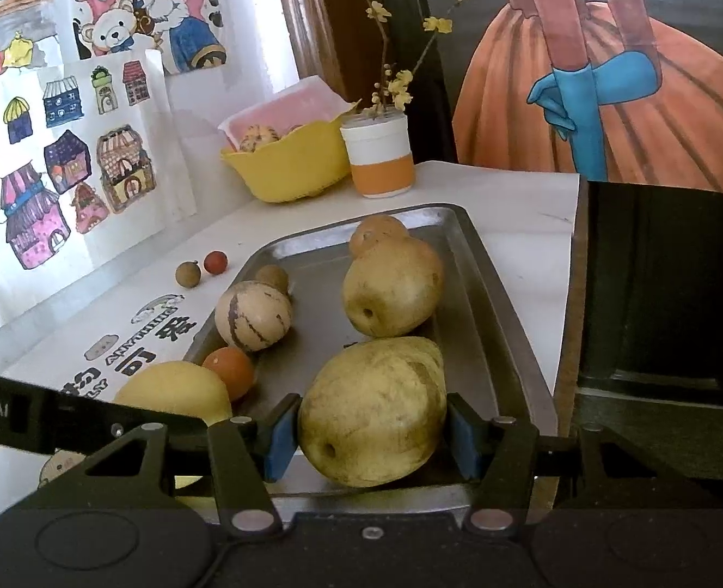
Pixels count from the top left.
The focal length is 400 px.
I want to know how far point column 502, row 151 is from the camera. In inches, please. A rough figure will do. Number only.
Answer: 28
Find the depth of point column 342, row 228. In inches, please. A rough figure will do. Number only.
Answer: 15
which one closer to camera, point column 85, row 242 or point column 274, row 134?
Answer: point column 85, row 242
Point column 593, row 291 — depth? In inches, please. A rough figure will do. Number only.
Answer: 31
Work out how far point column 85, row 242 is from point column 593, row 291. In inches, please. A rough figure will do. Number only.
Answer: 36
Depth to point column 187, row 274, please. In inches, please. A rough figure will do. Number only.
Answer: 15
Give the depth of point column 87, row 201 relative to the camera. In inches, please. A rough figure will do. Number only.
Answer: 15
